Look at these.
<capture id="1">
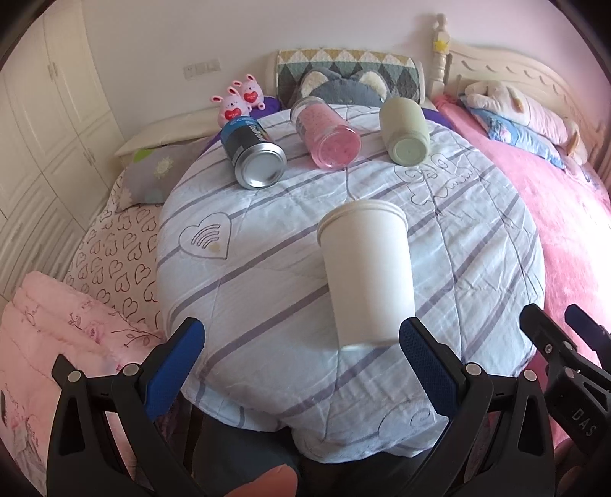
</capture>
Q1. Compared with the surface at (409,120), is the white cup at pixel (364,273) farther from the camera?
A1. Nope.

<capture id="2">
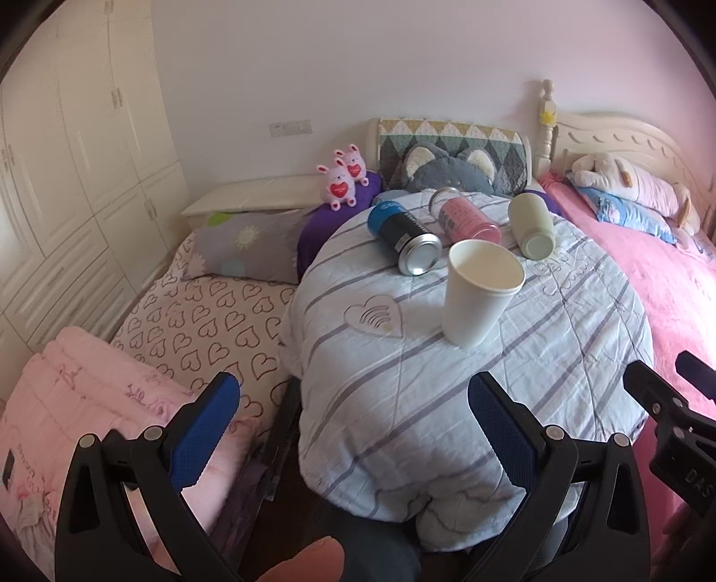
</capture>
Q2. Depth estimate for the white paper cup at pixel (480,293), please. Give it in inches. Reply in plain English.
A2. Along the camera's viewing axis, the white paper cup at pixel (480,293) is 8.3 in out.

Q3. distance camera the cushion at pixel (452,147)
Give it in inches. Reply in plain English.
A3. From the lens, the cushion at pixel (452,147) is about 39.8 in away.

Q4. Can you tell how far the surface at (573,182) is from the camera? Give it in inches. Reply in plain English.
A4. The surface at (573,182) lies at roughly 35.9 in from the camera.

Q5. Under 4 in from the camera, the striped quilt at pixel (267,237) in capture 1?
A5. Nope.

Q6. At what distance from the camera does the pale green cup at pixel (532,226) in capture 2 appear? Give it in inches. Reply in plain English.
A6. Looking through the camera, the pale green cup at pixel (532,226) in capture 2 is about 13.7 in away.

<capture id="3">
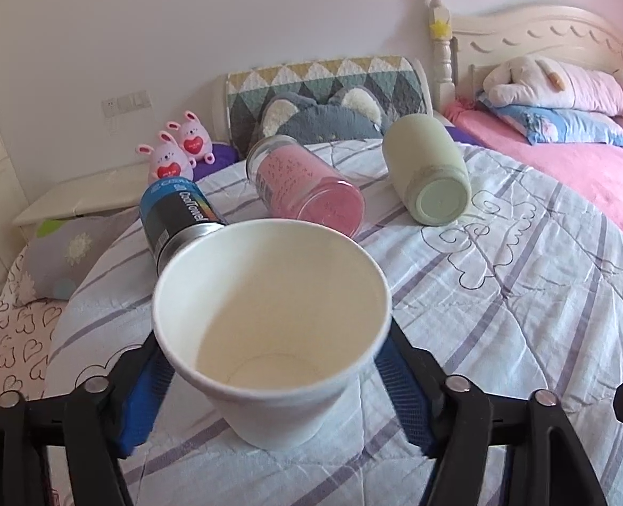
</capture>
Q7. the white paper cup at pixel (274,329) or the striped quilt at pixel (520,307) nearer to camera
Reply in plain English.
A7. From the camera's viewpoint, the closer of the white paper cup at pixel (274,329) and the striped quilt at pixel (520,307) is the white paper cup.

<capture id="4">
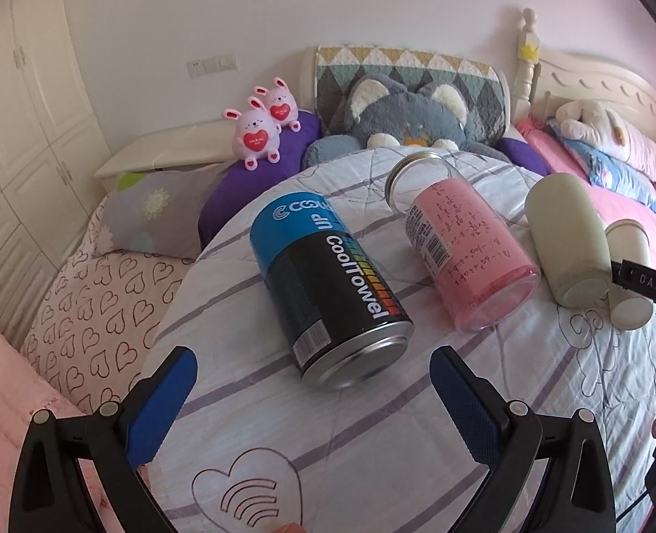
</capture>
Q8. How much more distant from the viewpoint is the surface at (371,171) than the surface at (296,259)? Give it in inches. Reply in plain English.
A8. Behind the surface at (296,259), at a greater camera distance, sits the surface at (371,171), by 6.4 in.

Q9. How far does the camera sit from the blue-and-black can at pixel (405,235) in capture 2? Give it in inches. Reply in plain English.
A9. Along the camera's viewing axis, the blue-and-black can at pixel (405,235) in capture 2 is 13.4 in out.

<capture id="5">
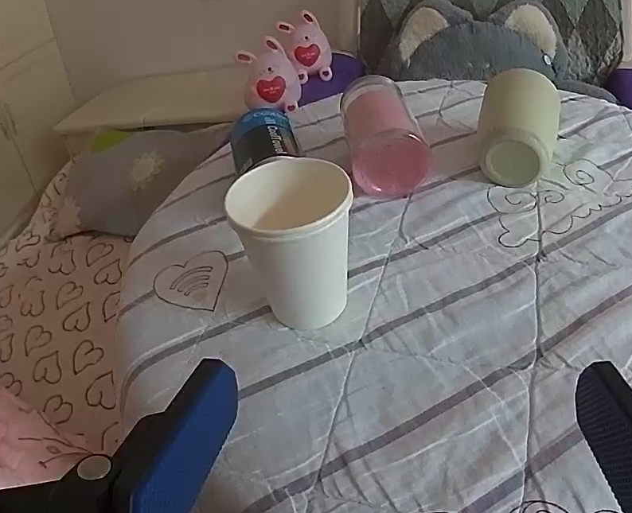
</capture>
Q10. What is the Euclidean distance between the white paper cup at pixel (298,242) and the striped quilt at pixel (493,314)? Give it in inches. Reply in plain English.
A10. The striped quilt at pixel (493,314) lies at a distance from the white paper cup at pixel (298,242) of about 5.4 in.

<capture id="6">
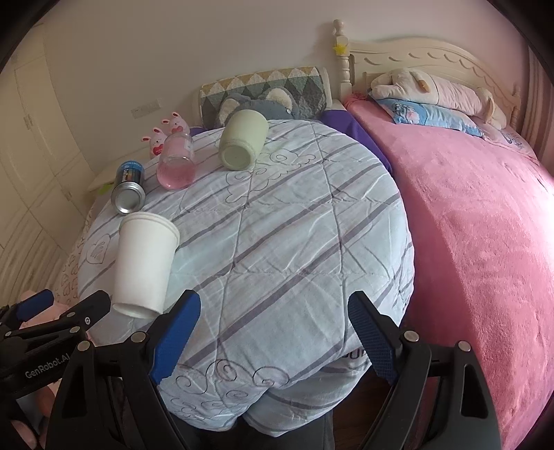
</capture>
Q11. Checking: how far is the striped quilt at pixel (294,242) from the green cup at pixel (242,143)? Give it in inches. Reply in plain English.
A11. A string stretched from the striped quilt at pixel (294,242) to the green cup at pixel (242,143) would measure 7.3 in.

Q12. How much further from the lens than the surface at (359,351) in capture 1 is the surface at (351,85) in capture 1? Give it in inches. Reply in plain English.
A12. From the viewpoint, the surface at (351,85) in capture 1 is farther than the surface at (359,351) in capture 1 by approximately 24.1 in.

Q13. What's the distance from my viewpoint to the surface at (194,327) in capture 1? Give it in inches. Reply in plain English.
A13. The range from the camera to the surface at (194,327) in capture 1 is 3.8 in.

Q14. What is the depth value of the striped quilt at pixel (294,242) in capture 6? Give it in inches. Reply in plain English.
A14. The distance between the camera and the striped quilt at pixel (294,242) in capture 6 comes out to 8.6 in.

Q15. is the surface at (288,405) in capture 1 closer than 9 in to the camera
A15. Yep.

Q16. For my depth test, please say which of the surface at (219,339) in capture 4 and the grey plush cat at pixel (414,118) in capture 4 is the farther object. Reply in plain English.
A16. Given the surface at (219,339) in capture 4 and the grey plush cat at pixel (414,118) in capture 4, the farther one from the lens is the grey plush cat at pixel (414,118) in capture 4.

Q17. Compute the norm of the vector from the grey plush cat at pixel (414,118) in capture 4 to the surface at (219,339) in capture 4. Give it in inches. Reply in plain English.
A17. distance from the grey plush cat at pixel (414,118) in capture 4 to the surface at (219,339) in capture 4 is roughly 31.2 in

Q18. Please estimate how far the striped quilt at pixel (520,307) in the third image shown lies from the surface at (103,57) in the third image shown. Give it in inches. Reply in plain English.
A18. Between the striped quilt at pixel (520,307) in the third image shown and the surface at (103,57) in the third image shown, the distance is 63.7 in.

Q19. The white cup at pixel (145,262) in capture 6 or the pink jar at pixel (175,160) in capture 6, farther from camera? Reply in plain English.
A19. Given the white cup at pixel (145,262) in capture 6 and the pink jar at pixel (175,160) in capture 6, the farther one from the lens is the pink jar.

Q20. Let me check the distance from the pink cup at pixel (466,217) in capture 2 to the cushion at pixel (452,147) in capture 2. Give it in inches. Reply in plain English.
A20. A straight line from the pink cup at pixel (466,217) in capture 2 to the cushion at pixel (452,147) in capture 2 would be 34.6 in long.

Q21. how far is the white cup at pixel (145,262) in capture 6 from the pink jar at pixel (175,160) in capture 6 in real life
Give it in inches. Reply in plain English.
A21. The actual distance between the pink jar at pixel (175,160) in capture 6 and the white cup at pixel (145,262) in capture 6 is close to 7.7 in.

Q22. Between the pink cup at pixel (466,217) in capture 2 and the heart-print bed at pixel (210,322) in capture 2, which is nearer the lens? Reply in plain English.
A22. Between the heart-print bed at pixel (210,322) in capture 2 and the pink cup at pixel (466,217) in capture 2, the one more in the foreground is the pink cup.

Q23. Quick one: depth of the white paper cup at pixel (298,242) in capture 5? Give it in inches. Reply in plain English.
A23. The distance between the lens and the white paper cup at pixel (298,242) in capture 5 is 10.6 in.

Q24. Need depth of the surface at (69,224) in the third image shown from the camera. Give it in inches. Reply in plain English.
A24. The surface at (69,224) in the third image shown is at a depth of 38.5 in.

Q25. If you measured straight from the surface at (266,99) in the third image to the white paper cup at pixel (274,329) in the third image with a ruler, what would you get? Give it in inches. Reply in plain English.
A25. The surface at (266,99) in the third image and the white paper cup at pixel (274,329) in the third image sit about 40.6 in from each other.

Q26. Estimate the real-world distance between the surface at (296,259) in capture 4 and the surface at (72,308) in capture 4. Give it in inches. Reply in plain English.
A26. Taking depth into account, the surface at (296,259) in capture 4 and the surface at (72,308) in capture 4 are 43.5 in apart.

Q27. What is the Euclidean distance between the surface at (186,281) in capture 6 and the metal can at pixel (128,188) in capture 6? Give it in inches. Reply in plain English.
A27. The real-world distance between the surface at (186,281) in capture 6 and the metal can at pixel (128,188) in capture 6 is approximately 8.3 in.

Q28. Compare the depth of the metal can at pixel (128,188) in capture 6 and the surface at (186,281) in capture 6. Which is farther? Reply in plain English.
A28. Seen from the camera, of the metal can at pixel (128,188) in capture 6 and the surface at (186,281) in capture 6 the further one is the metal can at pixel (128,188) in capture 6.

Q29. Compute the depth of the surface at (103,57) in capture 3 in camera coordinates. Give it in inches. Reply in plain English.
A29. The scene depth at the surface at (103,57) in capture 3 is 40.8 in.

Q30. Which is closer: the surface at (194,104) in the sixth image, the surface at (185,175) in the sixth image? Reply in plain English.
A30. Measured from the camera, the closer of the surface at (194,104) in the sixth image and the surface at (185,175) in the sixth image is the surface at (185,175) in the sixth image.

